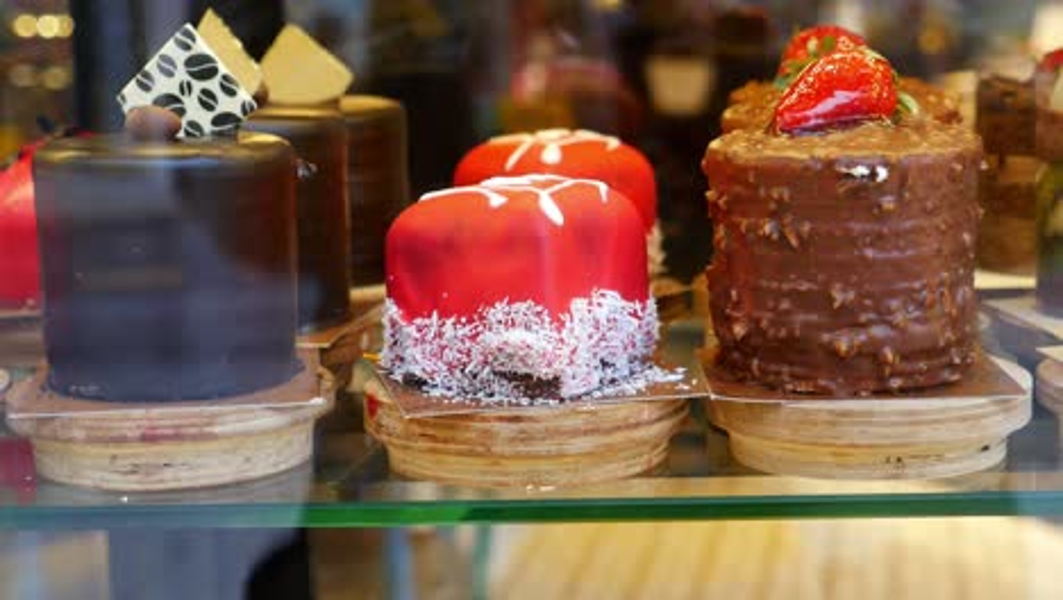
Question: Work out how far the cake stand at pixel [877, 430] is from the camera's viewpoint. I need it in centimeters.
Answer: 64.0 cm.

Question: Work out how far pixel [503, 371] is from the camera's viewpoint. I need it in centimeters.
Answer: 65.7 cm.

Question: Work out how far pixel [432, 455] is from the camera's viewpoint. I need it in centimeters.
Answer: 64.3 cm.

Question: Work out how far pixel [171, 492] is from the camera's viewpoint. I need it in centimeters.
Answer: 62.3 cm.

